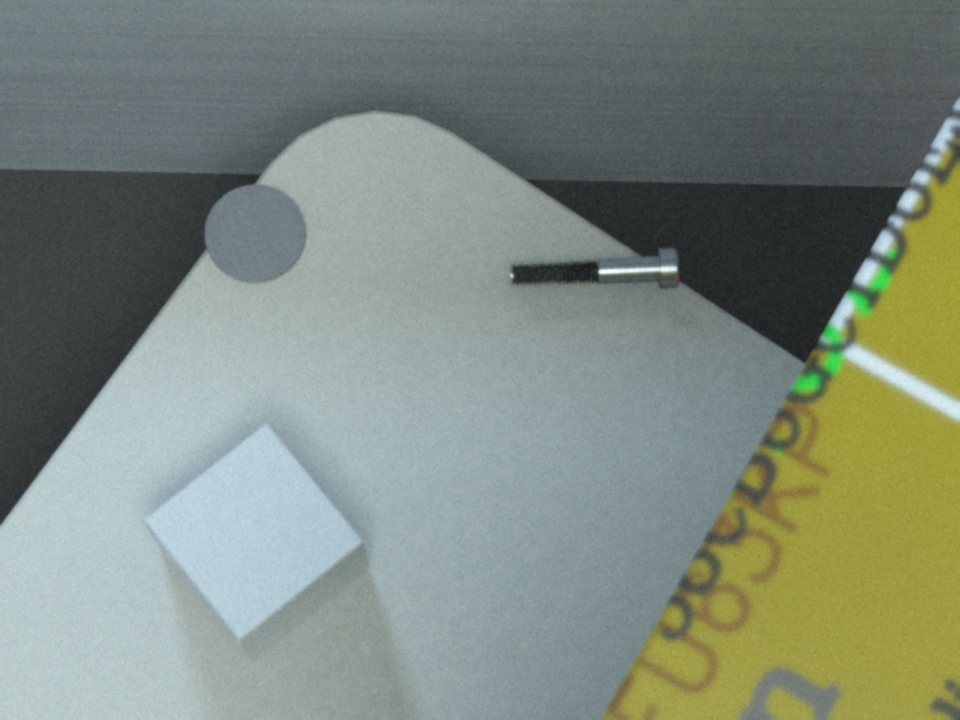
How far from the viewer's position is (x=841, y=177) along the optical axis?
74.1cm

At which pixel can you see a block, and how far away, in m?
(259, 542), 0.574 m

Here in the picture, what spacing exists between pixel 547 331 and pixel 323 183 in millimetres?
63

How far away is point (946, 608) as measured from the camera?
301 millimetres

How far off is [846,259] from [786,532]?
0.447 metres

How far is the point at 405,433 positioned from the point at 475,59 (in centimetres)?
10.1

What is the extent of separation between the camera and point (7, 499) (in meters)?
0.725

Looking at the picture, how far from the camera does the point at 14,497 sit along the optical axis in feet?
2.380

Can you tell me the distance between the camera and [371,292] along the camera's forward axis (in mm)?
622

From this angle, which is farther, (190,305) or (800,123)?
(800,123)

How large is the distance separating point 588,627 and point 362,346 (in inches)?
3.25

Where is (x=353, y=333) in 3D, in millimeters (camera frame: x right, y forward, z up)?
(-29, 620, 6)

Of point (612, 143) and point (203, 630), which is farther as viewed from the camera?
point (612, 143)

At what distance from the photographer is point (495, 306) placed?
62.1 centimetres

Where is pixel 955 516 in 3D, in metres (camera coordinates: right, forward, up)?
(0.054, 0.304, -0.018)

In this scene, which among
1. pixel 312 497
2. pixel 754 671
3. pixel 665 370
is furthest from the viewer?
pixel 665 370

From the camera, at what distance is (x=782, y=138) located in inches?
27.97

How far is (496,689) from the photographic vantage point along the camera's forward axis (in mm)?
600
